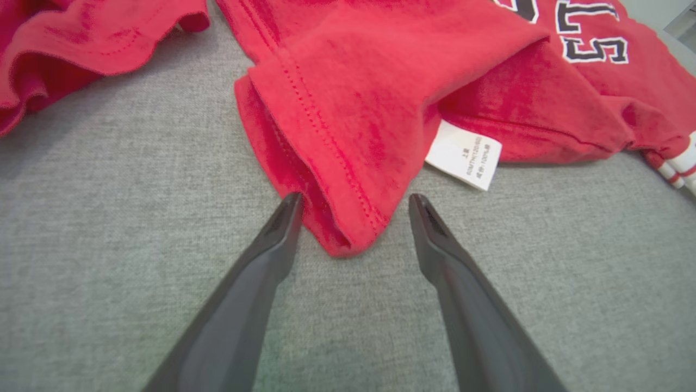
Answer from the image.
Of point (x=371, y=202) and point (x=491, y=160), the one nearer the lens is point (x=371, y=202).
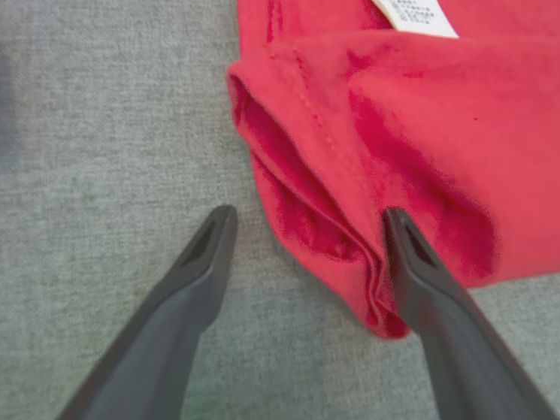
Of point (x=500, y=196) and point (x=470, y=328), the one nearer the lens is point (x=470, y=328).
